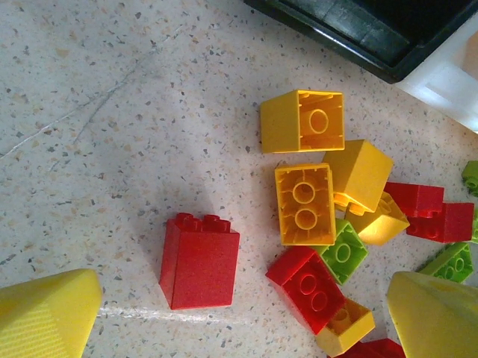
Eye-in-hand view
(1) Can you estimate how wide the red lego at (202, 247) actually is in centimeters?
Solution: About 4.0 centimetres.
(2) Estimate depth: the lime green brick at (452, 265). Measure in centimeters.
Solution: About 26.5 centimetres.
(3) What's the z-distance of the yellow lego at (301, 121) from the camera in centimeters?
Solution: About 15.6 centimetres.
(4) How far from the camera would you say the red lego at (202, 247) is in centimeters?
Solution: About 14.2 centimetres.
